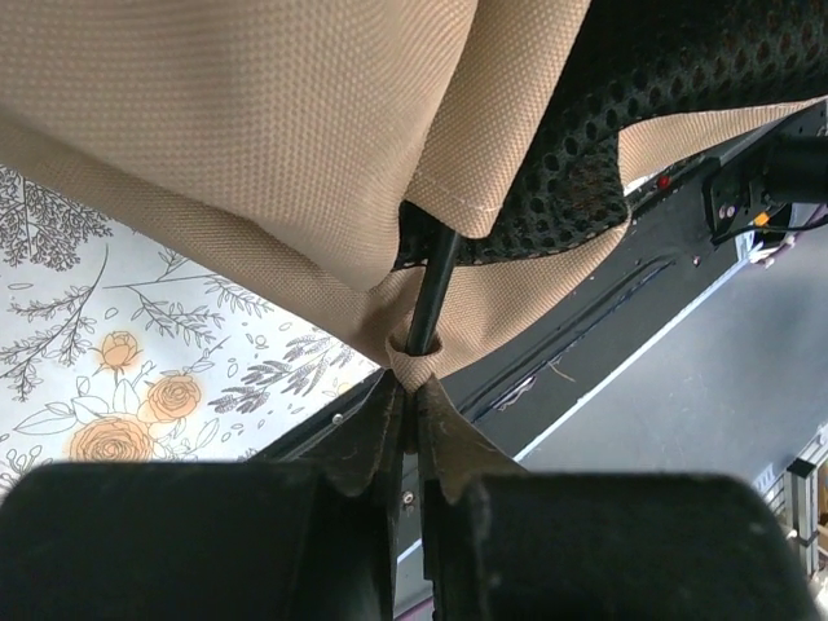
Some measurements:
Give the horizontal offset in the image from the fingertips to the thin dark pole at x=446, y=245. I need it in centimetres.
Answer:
Right by 0.9 centimetres
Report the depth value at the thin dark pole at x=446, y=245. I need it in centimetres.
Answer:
Around 11.0 centimetres
